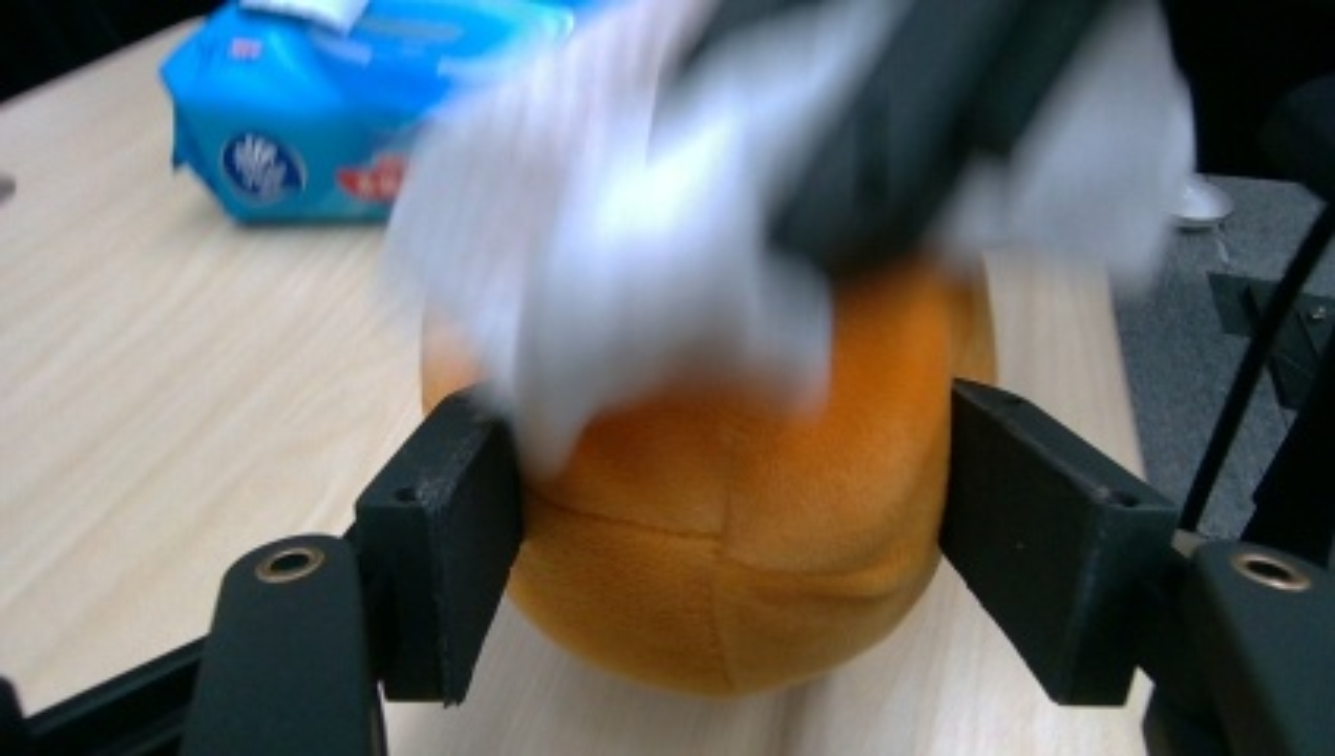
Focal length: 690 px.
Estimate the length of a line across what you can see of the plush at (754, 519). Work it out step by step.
True size ≈ 6.1 cm
Edge pixels: (549, 633), (949, 412)
Size in pixels = √((949 - 549)² + (633 - 412)²) = 457 px
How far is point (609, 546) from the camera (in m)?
0.085
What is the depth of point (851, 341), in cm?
7.9
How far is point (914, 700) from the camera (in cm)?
15.6
